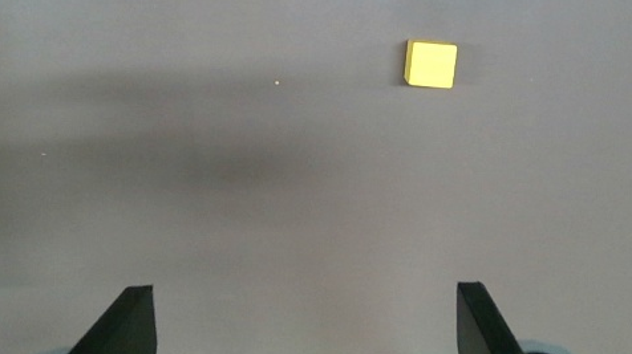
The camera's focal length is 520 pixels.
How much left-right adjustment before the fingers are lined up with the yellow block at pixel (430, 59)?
right by 0.12m
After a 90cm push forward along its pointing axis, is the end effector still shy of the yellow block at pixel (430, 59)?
no
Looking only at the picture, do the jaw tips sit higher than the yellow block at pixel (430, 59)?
no
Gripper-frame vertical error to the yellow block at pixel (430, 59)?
up by 0.06m
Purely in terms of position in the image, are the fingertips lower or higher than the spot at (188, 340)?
higher
